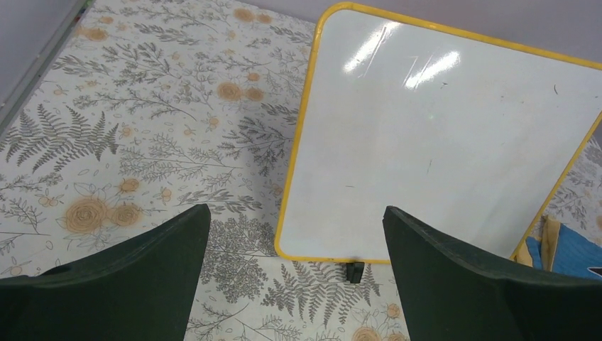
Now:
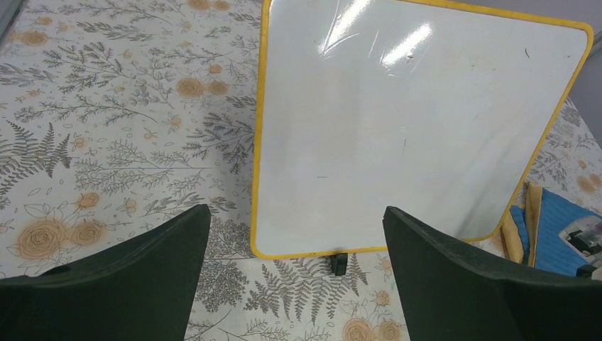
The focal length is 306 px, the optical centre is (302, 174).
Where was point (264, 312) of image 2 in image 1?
[279, 309]
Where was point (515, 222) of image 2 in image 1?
[529, 252]
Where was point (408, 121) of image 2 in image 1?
[436, 142]
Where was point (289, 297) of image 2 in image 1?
[305, 298]
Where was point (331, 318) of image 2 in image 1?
[343, 324]
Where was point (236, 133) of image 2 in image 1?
[267, 138]
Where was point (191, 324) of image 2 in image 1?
[211, 311]
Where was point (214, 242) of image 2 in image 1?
[238, 238]
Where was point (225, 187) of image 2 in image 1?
[253, 188]
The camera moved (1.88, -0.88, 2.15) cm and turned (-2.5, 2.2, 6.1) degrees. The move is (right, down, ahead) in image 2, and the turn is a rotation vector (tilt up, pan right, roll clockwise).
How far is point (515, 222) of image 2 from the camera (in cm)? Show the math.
Same point in image 1: (529, 252)
Lens distortion: small
Without the rotation = (529, 252) rotated by (2.5, -2.2, -6.1) degrees = (516, 213)
Shift in y = 213 - 222 = -9 px, too small to triangulate
Estimated depth: about 47.8 cm
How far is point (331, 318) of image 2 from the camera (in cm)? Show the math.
Same point in image 1: (343, 324)
Lens distortion: small
Without the rotation = (343, 324) rotated by (2.5, -2.2, -6.1) degrees = (345, 303)
Shift in y = 303 - 318 = -15 px
Pixels from centre = 303 - 174 = 129 px
Depth = (focal length * move down - pixels from centre * move ahead) / shift = (306 * (-0.88) - 129 * 2.15) / (-15) = (-269.28 - 277.35) / (-15) = -546.63 / (-15) = 36.4 cm
